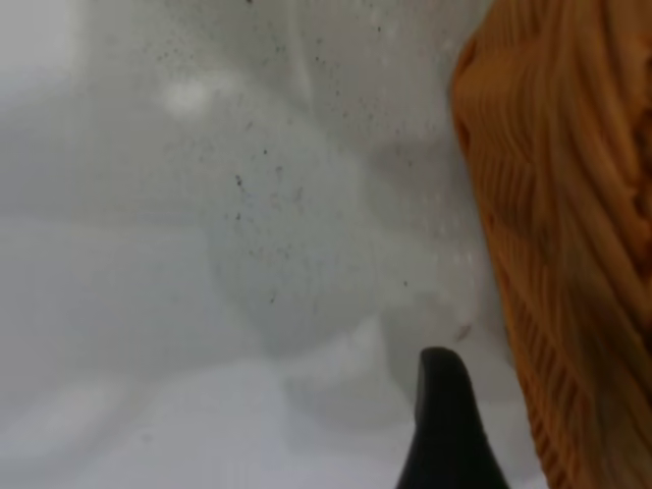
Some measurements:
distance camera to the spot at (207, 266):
6.8 in
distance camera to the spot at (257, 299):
7.1 in
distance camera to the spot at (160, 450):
7.4 in
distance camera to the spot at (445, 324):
8.0 in
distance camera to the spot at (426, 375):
4.4 in
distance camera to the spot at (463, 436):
3.7 in
